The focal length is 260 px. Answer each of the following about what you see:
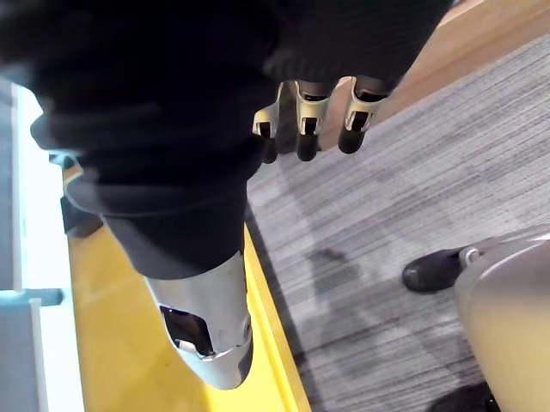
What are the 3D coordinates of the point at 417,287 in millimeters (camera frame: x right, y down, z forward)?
(296, 147, 522)

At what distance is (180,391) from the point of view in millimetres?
451

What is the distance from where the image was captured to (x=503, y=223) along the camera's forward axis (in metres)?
0.49

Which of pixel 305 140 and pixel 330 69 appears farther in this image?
pixel 305 140

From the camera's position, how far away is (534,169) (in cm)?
47.9

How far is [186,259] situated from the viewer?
58 millimetres

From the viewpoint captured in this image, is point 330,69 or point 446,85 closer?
point 330,69

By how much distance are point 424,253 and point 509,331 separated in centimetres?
41.0

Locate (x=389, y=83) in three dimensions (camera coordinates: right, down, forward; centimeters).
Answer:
(4.6, -5.0, 10.1)

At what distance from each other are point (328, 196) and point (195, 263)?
604mm

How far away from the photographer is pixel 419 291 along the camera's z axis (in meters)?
0.52

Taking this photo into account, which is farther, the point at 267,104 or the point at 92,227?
the point at 92,227

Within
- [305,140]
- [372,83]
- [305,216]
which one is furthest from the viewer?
[305,216]

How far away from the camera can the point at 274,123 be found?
0.14m

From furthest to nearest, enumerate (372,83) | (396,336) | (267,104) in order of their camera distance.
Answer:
(396,336) > (372,83) > (267,104)

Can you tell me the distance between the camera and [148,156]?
4.8 centimetres

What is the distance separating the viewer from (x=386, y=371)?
52.2cm

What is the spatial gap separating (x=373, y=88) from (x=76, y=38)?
0.352ft

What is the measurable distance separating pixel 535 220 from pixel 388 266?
26.2 cm

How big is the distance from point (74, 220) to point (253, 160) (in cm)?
69.6

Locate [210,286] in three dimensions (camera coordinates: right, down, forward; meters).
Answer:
(-0.014, 0.017, 0.063)

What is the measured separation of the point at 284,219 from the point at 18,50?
646 mm

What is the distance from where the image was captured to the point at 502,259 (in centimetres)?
19.7
